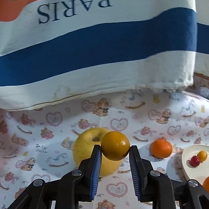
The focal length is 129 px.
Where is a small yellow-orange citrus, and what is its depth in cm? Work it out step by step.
Pixel: (115, 146)
Opposite edges: (100, 142), (129, 149)
Size in pixels = sqrt((129 - 100)^2 + (149 - 142)^2) = 30 px
Actual size: about 2.7 cm
Distance from the camera = focal length * actual size / size in pixels = 129 * 2.7 / 30 = 11.6 cm
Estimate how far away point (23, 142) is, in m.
0.24
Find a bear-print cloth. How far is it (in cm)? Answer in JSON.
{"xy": [64, 122], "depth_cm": 24.3}
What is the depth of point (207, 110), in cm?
25.8
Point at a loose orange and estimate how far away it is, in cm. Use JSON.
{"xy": [161, 148], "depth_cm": 25.5}
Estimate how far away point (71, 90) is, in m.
0.18
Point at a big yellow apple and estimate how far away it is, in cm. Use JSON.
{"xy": [85, 149], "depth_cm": 18.0}
